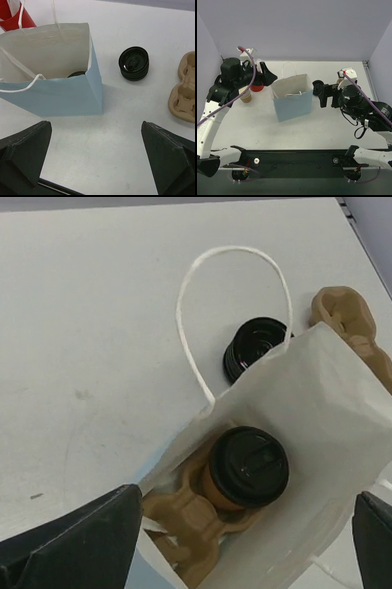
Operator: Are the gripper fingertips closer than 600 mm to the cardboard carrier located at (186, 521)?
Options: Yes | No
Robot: Yes
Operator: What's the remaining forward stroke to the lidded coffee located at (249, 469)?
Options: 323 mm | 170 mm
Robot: 170 mm
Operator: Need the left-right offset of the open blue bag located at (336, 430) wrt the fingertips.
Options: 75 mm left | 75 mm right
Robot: 75 mm right
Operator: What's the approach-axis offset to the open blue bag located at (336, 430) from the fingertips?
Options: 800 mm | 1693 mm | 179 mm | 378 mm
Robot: 179 mm
